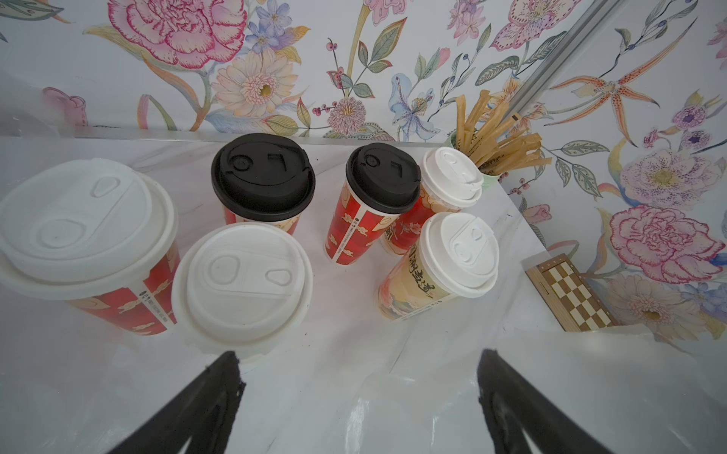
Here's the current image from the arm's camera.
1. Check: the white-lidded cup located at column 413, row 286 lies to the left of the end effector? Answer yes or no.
no
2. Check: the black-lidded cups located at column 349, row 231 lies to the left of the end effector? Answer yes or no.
yes
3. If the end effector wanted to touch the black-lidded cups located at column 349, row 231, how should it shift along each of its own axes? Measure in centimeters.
1.3 cm to the left; 6.5 cm down; 21.4 cm forward
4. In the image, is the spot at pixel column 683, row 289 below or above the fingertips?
above
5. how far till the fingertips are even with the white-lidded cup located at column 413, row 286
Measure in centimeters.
approx. 16.1 cm
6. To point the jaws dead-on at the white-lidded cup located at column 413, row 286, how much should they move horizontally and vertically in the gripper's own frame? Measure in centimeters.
6.0 cm to the right; 10.1 cm down
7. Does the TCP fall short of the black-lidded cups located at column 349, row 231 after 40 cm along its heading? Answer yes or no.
no
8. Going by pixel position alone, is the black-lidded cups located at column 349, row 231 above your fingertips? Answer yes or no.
yes
